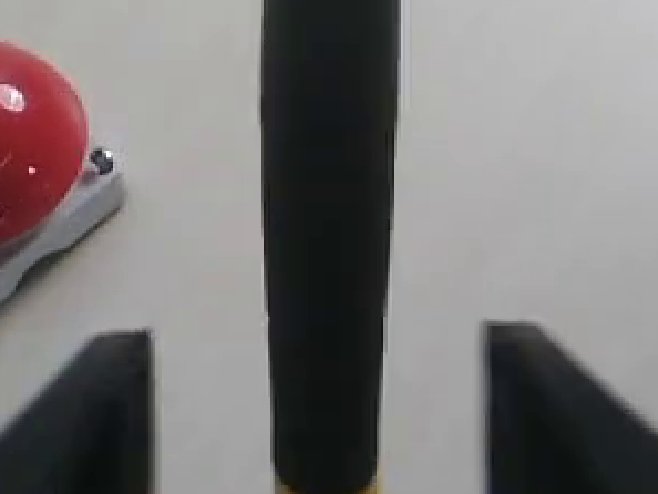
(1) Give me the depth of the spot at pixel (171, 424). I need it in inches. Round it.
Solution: 16 inches
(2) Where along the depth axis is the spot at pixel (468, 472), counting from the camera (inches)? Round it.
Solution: 16 inches
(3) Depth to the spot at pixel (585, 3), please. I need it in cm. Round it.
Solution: 47 centimeters
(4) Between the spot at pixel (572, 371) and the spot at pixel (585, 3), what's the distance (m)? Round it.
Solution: 0.39 meters
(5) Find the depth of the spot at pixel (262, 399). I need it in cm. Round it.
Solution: 41 centimeters
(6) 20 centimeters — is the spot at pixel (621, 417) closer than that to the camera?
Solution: Yes
